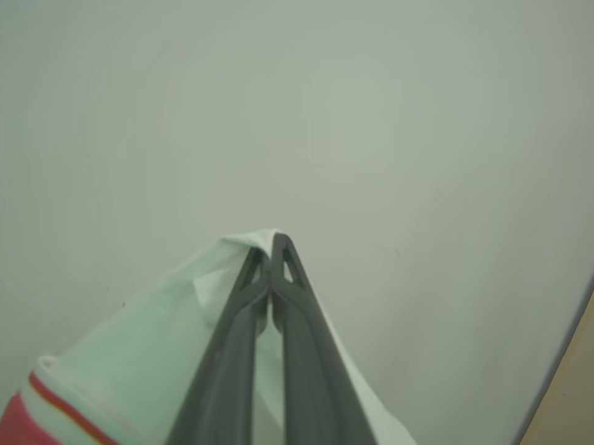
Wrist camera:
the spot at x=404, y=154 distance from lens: 61.7 cm
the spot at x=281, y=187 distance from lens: 50.0 cm
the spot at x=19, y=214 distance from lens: 32.2 cm
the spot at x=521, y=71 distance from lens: 71.3 cm
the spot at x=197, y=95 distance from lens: 41.5 cm
